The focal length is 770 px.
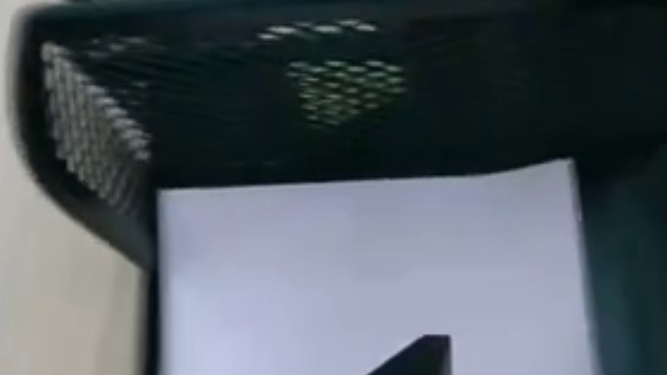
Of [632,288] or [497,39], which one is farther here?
[632,288]

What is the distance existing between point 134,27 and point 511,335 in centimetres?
7.7

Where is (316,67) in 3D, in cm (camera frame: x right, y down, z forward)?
(-0.2, -1.8, 11.9)

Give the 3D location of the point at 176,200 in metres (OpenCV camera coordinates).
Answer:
(-0.028, 0.003, 0.155)

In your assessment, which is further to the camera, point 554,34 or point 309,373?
point 309,373

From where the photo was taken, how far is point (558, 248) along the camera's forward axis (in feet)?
0.453

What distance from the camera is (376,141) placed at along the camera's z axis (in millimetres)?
138

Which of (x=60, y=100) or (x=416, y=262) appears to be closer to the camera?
(x=60, y=100)

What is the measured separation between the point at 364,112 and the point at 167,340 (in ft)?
0.178

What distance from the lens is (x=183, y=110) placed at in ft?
0.429

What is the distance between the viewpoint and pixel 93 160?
129 mm

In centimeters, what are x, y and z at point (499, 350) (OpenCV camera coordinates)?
(2.9, 2.9, 13.3)

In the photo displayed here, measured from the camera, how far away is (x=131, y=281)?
0.150m

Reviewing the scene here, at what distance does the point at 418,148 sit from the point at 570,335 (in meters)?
0.044

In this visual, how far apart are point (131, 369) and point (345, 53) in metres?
0.069

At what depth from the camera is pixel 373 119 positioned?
0.132 meters

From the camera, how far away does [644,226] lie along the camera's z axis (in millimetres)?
137

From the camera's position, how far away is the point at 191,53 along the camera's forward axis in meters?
0.117

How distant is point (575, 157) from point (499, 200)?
0.017 metres

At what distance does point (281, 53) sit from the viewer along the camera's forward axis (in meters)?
0.117

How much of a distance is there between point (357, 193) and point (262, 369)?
3.6cm
